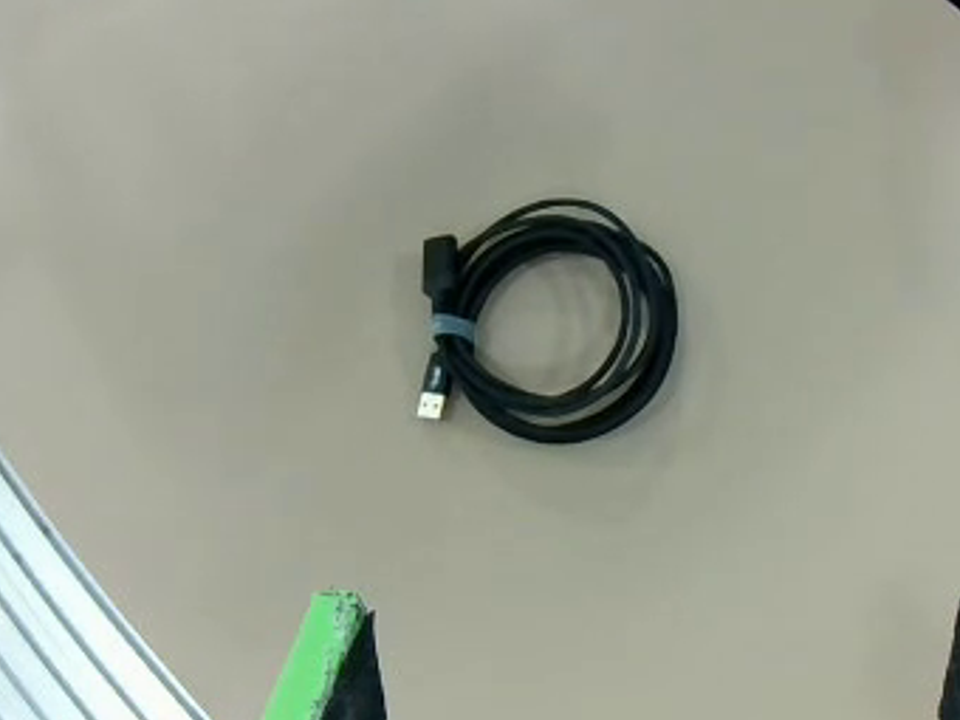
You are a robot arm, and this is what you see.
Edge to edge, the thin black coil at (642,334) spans 12.4 centimetres.
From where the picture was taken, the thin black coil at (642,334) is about 52.7 centimetres away.
